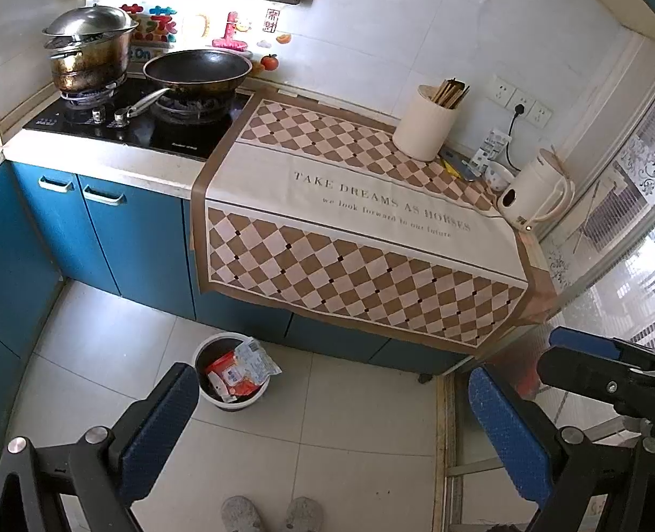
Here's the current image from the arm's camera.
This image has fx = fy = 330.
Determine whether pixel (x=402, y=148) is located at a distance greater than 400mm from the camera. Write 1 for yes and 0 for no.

1

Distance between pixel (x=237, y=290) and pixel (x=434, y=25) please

992mm.

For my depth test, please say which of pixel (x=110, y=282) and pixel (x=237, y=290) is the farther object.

Pixel (x=110, y=282).

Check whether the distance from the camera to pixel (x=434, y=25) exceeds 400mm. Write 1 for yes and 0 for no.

1

